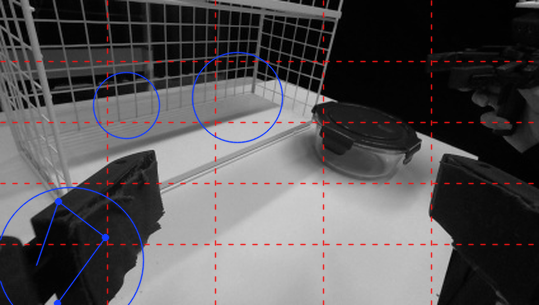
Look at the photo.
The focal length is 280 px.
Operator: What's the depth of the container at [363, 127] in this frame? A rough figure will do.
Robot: 380 mm.
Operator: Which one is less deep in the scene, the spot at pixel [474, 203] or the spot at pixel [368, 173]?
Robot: The spot at pixel [474, 203].
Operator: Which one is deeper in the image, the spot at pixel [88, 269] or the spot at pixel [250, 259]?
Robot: The spot at pixel [250, 259].
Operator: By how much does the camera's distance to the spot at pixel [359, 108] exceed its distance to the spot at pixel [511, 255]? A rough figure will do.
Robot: 382 mm.
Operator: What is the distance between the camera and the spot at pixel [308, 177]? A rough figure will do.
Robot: 374 mm.
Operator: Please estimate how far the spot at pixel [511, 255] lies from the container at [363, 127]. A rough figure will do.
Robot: 331 mm.
